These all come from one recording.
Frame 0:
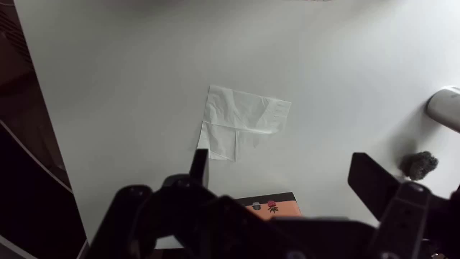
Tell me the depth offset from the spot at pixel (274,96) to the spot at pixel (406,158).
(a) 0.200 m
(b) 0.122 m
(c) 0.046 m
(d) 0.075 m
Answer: (b) 0.122 m
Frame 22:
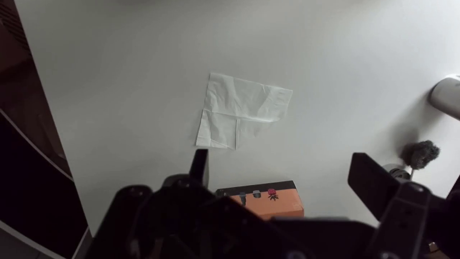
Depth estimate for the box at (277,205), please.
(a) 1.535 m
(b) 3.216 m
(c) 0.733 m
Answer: (c) 0.733 m
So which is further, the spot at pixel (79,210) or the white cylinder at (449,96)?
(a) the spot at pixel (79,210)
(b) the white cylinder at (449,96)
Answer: (a) the spot at pixel (79,210)
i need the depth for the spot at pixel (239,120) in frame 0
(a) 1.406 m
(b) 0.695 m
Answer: (b) 0.695 m
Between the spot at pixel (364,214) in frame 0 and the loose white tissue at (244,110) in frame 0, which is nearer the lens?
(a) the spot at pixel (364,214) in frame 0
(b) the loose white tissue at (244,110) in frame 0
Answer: (b) the loose white tissue at (244,110) in frame 0
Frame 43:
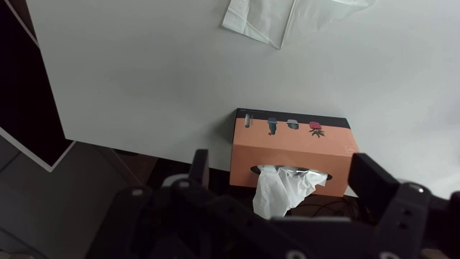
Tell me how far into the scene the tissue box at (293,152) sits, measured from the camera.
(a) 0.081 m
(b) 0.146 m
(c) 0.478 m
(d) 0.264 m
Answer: (c) 0.478 m
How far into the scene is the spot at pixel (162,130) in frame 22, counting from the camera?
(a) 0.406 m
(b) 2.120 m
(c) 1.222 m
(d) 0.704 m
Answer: (d) 0.704 m
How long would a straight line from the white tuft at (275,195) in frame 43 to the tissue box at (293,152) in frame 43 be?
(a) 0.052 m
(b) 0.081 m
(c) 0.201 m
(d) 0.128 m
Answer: (b) 0.081 m
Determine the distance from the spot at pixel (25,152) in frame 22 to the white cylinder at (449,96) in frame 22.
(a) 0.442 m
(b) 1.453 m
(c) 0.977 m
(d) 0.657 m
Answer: (b) 1.453 m
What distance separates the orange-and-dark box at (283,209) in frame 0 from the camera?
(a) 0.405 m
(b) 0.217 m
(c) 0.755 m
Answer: (c) 0.755 m
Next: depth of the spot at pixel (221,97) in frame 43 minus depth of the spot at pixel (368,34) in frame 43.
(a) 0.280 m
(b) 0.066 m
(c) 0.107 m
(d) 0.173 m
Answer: (c) 0.107 m
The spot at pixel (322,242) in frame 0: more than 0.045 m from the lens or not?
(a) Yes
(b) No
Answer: (a) Yes
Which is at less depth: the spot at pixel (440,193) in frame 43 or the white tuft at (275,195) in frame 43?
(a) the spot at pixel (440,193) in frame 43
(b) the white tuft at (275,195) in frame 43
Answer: (b) the white tuft at (275,195) in frame 43
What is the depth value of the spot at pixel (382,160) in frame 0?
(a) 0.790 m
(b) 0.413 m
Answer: (a) 0.790 m
